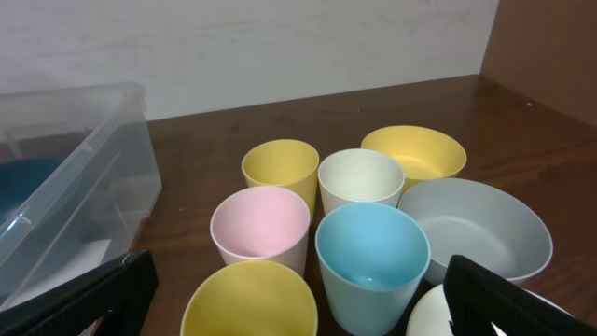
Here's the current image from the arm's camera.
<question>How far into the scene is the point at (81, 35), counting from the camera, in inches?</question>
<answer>~19.1 in.</answer>
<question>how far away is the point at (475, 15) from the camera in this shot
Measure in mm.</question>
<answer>~605 mm.</answer>
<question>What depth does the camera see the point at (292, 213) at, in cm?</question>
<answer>~25.9 cm.</answer>
